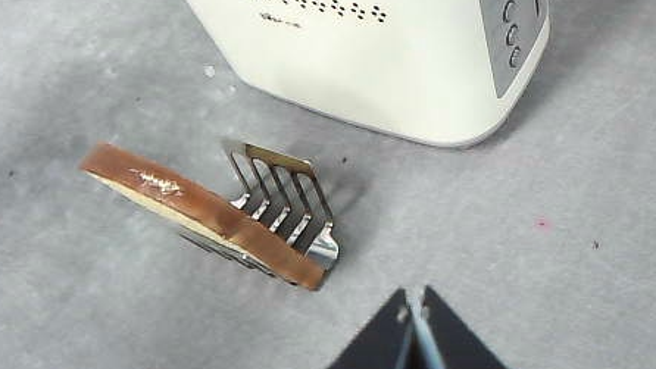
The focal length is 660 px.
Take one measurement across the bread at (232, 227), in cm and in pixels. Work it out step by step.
Actual span ≈ 16.3 cm
Opposite edges: (88, 152), (322, 274)
Span in the image = sqrt((322 - 88)^2 + (274 - 152)^2) = 264 px
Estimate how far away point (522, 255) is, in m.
0.43
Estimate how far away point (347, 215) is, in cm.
47.7
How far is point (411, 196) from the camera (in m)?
0.47
